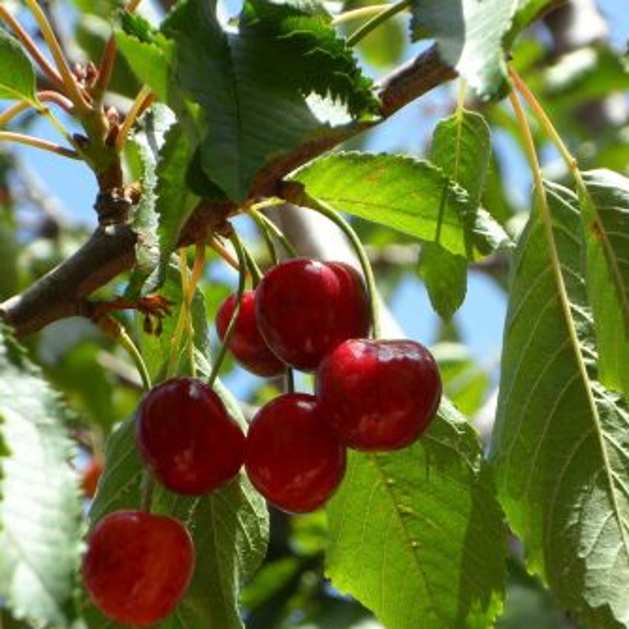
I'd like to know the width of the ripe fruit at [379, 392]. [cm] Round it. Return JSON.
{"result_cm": 2}
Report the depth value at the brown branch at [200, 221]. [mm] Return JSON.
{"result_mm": 445}
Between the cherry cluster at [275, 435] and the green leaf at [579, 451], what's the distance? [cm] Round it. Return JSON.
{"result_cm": 7}
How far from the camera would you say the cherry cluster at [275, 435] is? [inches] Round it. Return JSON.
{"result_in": 18}
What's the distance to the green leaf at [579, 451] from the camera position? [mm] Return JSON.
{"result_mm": 479}
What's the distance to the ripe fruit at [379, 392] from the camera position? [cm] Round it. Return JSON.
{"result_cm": 44}
